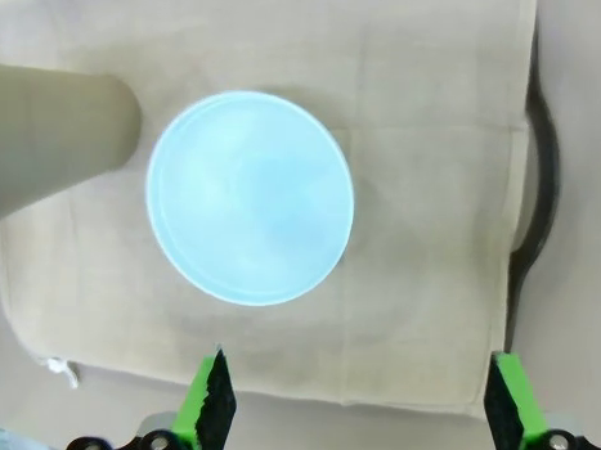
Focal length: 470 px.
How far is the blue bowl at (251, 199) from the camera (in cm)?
25.0
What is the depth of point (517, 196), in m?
0.267
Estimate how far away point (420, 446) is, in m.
0.338
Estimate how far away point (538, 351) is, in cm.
30.5
